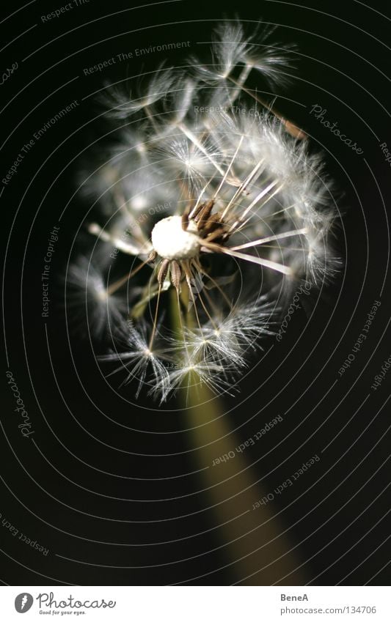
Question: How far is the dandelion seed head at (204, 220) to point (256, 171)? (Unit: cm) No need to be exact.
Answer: 1 cm

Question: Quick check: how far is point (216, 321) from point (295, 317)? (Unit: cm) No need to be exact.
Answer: 1 cm

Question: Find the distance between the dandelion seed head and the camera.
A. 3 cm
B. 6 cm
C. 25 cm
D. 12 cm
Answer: D

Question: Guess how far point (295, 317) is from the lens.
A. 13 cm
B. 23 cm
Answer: A

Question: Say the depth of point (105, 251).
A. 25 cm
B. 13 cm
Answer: B

